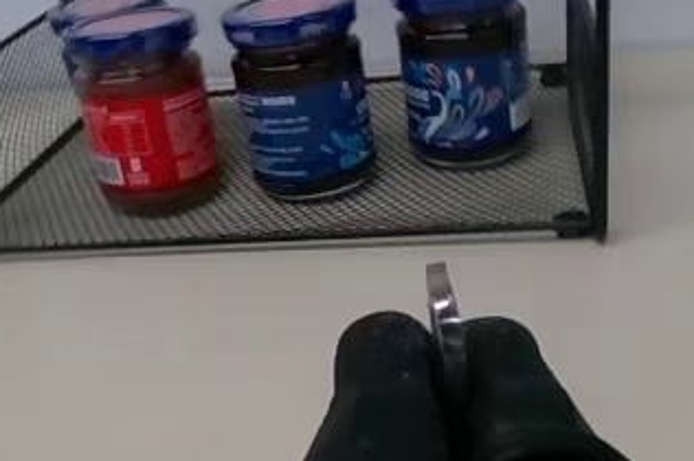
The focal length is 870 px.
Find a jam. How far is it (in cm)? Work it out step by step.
Location: (299, 77)
Edges: (241, 103), (365, 85)
Size in pixels = sqrt((365 - 241)^2 + (103 - 85)^2) = 125 px
Real size ≈ 5.2 cm
Distance from the camera = focal length * real size / size in pixels = 870 * 5.2 / 125 = 36.2 cm
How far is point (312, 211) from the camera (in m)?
0.368
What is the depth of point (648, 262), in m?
0.304
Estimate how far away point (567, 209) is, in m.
0.339
